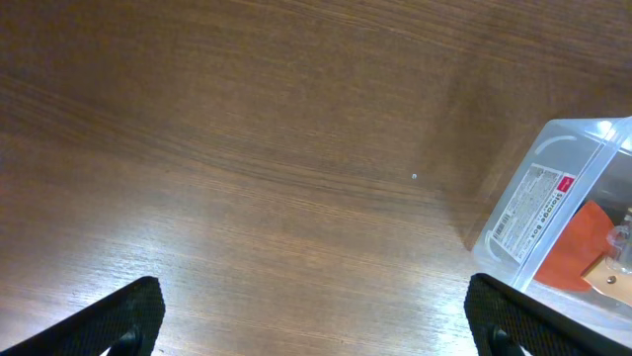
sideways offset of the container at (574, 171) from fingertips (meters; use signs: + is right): +0.20
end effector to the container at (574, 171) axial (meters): 0.15
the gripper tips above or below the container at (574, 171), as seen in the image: below
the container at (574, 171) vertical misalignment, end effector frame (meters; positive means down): +0.03
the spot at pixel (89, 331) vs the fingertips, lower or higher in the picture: lower
